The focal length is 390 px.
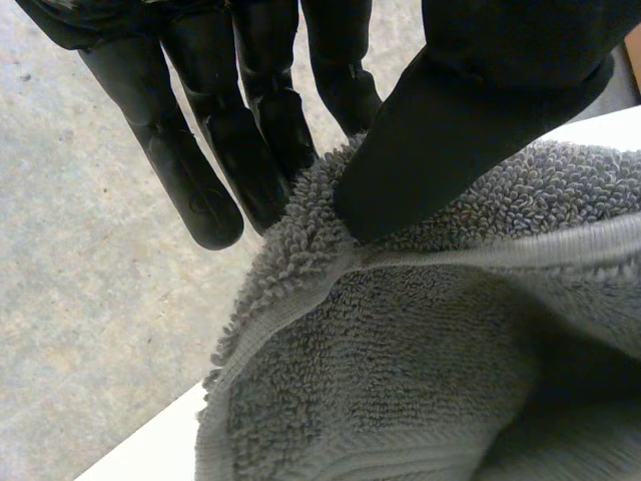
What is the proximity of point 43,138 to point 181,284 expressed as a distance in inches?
10.64

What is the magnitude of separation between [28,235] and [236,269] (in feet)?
0.935

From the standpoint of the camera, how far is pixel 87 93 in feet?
1.790

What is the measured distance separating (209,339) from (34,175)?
33.4 cm

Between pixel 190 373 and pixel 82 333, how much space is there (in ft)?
0.541

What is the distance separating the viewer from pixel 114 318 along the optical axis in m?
0.564

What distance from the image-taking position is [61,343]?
0.535 m

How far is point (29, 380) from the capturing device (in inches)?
20.45

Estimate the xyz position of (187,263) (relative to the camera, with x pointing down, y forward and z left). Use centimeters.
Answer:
(3.0, 60.8, 20.7)

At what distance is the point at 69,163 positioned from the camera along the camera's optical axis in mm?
537

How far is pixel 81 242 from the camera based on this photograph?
0.544 metres

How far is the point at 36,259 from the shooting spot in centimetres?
52.1

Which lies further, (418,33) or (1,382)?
(418,33)

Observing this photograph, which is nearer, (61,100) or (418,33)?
(61,100)

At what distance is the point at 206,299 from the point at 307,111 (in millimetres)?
366

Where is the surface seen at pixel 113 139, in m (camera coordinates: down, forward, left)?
(-0.150, 0.561, 0.298)

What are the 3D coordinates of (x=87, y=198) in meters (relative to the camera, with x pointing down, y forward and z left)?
(-0.063, 0.547, 0.328)

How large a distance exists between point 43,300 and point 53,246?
74 mm

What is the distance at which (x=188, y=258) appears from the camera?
60.9 centimetres

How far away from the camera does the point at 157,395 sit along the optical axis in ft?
1.935
